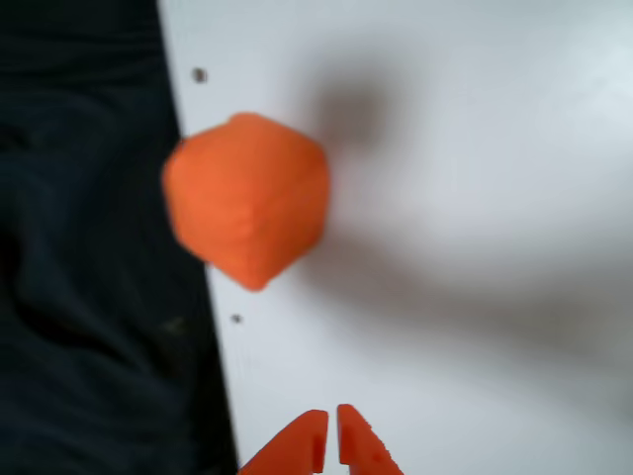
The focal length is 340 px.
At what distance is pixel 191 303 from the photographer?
0.35 m

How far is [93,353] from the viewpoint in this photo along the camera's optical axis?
0.35 m

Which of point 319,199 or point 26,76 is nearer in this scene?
point 319,199

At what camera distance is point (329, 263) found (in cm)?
20.2

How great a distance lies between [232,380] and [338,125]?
9.07 inches

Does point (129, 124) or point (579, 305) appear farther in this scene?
point (129, 124)

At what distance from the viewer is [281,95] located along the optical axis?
0.17m

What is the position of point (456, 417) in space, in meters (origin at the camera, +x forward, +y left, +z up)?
(0.206, -0.085, -0.104)

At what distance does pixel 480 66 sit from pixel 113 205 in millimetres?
277

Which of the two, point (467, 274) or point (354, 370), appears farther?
point (354, 370)

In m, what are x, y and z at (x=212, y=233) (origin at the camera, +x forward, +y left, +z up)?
(0.148, 0.044, 0.004)

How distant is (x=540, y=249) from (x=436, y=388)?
102 millimetres

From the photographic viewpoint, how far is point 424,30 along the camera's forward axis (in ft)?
0.45

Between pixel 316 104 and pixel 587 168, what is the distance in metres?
0.12

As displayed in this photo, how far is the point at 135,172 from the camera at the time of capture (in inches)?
10.89

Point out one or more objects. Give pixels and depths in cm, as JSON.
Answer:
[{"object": "bag", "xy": [248, 198], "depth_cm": 14.1}]

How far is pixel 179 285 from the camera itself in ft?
1.10

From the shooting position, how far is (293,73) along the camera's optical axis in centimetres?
16.8
